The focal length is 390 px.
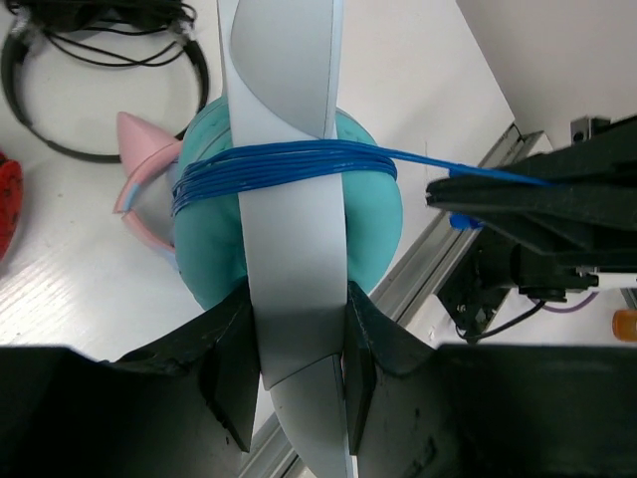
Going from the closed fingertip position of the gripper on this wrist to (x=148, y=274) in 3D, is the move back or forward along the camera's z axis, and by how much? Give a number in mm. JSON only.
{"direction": "forward", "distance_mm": 194}

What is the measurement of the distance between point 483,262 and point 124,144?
465 mm

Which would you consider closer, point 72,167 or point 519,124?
point 72,167

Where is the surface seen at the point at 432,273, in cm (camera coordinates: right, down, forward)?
(15.6, 4.2, 53.7)

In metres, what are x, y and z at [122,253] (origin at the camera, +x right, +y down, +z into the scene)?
(-0.168, 0.009, 0.334)

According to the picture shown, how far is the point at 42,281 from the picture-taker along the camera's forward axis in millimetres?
303

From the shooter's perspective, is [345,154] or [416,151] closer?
[345,154]

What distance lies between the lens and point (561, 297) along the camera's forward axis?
453 millimetres

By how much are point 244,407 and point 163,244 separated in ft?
0.736

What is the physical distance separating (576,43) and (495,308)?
15.94 inches

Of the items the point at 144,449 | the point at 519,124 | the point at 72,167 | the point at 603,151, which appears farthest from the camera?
the point at 519,124

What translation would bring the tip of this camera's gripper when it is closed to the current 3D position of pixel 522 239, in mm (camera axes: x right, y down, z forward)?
(110, -18, 49)

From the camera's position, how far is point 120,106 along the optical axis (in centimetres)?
34.1

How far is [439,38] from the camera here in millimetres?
567

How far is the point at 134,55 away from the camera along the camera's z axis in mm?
349

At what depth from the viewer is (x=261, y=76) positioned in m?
0.099

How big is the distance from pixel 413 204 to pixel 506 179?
14.04 inches

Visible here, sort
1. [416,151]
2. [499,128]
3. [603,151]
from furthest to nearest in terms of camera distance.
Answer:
[499,128] > [416,151] > [603,151]

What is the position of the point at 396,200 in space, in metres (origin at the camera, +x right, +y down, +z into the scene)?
(0.026, -0.014, 0.132)

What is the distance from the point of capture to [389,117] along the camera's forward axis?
1.656 ft

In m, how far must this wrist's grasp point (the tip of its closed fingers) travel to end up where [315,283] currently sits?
0.034

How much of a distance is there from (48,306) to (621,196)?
369 mm

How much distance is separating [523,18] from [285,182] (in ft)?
2.176

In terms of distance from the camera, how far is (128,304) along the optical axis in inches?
13.12

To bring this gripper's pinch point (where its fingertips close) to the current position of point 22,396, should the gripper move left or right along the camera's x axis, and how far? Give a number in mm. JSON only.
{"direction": "left", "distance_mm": 19}

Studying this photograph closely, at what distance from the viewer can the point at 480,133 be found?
1.974ft

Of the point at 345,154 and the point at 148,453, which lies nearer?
the point at 148,453
